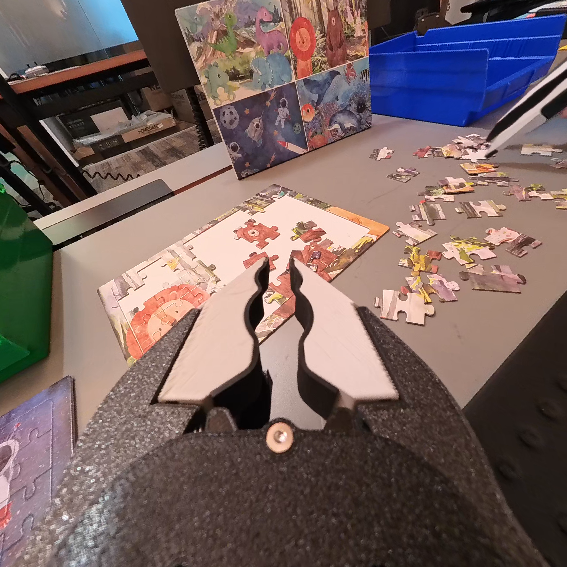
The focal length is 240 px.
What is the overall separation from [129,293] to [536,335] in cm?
38.2

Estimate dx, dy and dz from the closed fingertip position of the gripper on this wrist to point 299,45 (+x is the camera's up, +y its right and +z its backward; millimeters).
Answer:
(365, 25, -226)

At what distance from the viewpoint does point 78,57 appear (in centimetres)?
263.8

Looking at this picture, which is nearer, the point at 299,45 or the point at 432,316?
the point at 432,316

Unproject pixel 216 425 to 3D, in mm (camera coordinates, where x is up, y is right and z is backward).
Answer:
(-34, -16, -57)

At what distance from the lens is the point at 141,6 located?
324 mm

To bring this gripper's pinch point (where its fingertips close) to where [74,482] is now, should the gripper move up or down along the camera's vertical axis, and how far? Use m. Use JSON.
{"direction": "down", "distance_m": 0.055}

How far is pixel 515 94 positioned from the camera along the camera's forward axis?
0.438 m

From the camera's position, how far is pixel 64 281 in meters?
0.326

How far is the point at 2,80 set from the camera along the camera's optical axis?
906mm

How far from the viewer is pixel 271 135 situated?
423mm

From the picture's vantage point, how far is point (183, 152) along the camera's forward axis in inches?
107.67

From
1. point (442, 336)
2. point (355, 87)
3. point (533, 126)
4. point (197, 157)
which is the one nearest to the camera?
point (442, 336)

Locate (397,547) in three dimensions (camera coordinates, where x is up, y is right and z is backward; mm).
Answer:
(-42, 18, -38)

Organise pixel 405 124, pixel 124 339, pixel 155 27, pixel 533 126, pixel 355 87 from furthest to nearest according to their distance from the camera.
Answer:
pixel 405 124 > pixel 355 87 > pixel 155 27 > pixel 533 126 > pixel 124 339

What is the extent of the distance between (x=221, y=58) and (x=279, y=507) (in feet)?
1.610

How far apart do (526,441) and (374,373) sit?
0.126 metres

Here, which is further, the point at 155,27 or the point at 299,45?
the point at 299,45

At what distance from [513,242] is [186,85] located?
48.4cm

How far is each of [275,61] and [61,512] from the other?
0.517 metres

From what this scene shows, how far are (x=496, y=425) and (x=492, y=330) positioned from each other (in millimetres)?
78

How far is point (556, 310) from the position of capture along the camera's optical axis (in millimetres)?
176

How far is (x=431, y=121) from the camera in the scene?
17.78 inches

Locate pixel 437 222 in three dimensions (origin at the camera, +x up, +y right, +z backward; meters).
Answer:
(0.069, 0.176, -0.272)

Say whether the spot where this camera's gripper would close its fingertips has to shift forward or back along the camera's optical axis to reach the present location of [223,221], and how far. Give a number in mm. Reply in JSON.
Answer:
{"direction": "forward", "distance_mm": 203}

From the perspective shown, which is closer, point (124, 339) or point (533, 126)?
point (124, 339)

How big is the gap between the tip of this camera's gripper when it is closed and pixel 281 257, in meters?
0.129
